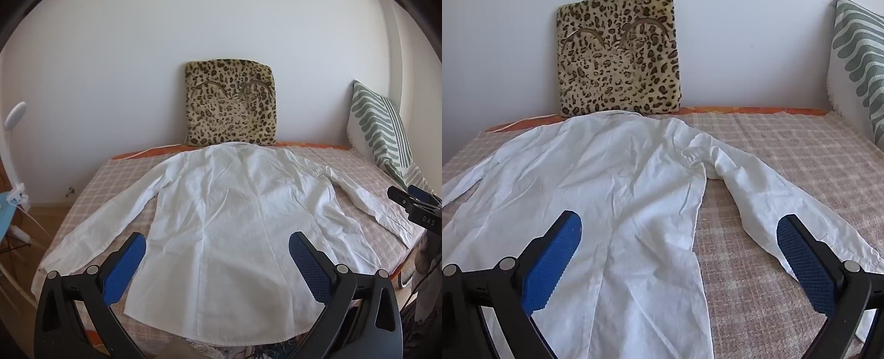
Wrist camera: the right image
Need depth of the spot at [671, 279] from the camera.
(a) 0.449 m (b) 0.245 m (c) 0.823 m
(b)

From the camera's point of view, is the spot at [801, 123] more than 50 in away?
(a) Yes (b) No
(b)

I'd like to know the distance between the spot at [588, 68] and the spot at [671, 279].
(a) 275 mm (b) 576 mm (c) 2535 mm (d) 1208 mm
(b)

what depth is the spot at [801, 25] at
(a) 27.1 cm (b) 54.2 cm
(b)

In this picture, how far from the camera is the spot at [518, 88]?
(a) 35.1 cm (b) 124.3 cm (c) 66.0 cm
(c)

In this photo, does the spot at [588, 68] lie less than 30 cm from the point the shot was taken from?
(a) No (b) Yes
(a)

